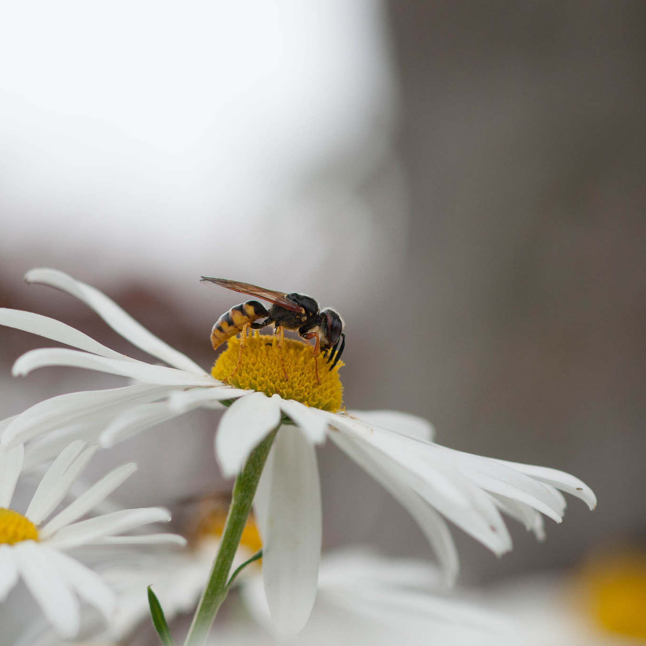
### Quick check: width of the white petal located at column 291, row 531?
About 5 millimetres.

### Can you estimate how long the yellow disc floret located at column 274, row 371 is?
About 14 millimetres.

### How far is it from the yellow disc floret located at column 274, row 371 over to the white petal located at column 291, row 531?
About 19 millimetres.

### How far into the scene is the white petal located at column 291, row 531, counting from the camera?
About 82 millimetres.

